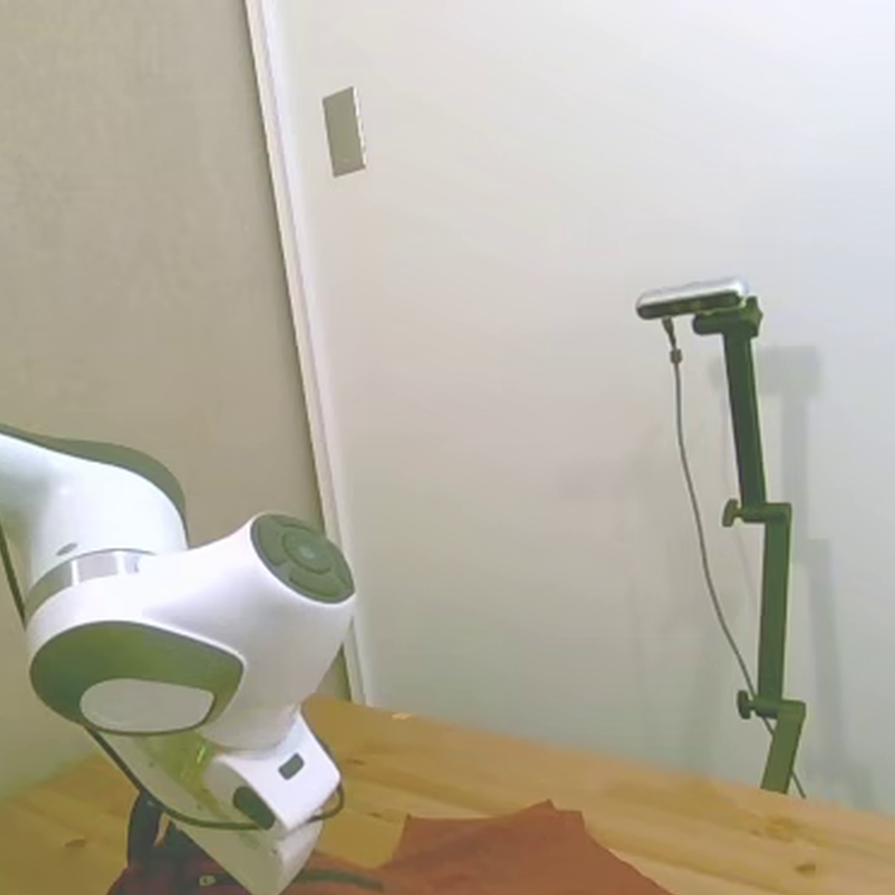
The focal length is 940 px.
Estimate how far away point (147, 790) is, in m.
0.669
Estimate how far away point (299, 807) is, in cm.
60.1
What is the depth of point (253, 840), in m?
0.635
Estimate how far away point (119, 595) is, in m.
0.493
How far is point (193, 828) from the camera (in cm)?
65.8
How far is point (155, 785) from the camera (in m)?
0.662
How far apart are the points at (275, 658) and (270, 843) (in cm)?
15.0
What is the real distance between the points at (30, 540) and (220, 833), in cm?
23.9
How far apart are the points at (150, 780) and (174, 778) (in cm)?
2.5
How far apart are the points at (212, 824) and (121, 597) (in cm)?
22.1
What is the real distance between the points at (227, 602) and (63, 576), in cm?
8.9
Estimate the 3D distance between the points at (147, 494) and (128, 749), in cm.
20.1
